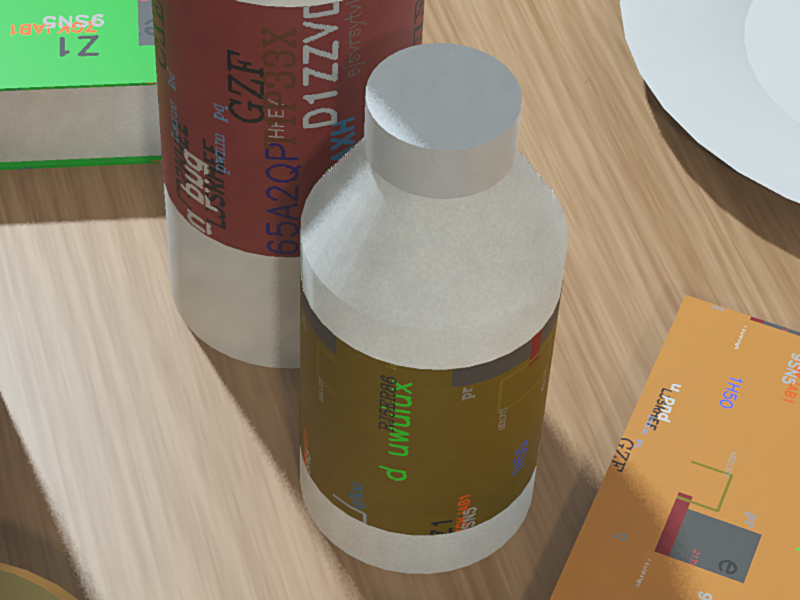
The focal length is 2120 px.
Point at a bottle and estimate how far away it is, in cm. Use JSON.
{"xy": [428, 318], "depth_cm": 41.4}
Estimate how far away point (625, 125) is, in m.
0.577
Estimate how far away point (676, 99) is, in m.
0.564
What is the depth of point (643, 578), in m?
0.462
